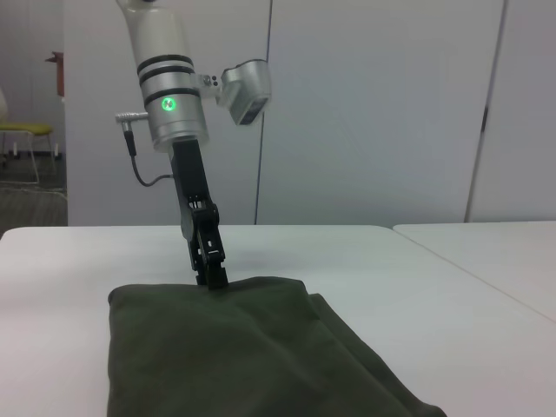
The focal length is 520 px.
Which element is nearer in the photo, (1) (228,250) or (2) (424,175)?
(1) (228,250)

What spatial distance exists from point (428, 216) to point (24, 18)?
4288mm

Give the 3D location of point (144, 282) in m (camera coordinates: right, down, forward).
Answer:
(-0.152, 0.079, 0.582)

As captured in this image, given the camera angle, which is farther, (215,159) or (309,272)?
(215,159)

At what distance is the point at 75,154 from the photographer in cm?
102.7

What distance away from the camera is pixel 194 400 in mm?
332

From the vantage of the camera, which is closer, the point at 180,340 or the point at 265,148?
the point at 180,340

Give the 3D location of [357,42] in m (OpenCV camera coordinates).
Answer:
(0.131, -0.295, 0.926)

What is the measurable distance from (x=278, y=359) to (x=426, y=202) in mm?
683

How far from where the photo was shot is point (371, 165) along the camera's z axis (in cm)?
98.1

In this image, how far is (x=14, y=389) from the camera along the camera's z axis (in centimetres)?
37.4

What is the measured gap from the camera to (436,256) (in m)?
0.773

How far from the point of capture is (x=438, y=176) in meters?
0.978

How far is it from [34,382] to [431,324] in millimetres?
370

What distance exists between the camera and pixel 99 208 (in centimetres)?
105.5

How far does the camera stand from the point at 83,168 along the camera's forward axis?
1.031 m

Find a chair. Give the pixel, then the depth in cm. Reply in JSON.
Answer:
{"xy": [24, 128], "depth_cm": 375.2}

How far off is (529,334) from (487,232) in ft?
1.345
